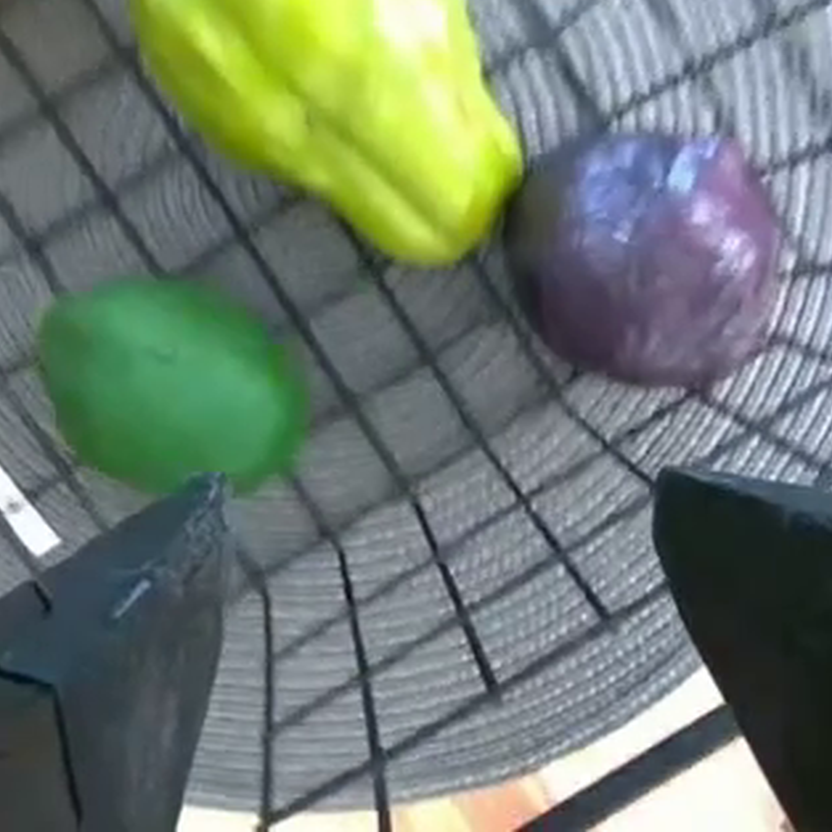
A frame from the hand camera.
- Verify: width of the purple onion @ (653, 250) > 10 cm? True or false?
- false
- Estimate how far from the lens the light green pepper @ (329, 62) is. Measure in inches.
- approximately 7.3 in
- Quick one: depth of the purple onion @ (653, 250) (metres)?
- approximately 0.195 m
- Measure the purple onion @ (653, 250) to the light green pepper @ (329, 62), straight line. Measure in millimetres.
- approximately 83 mm
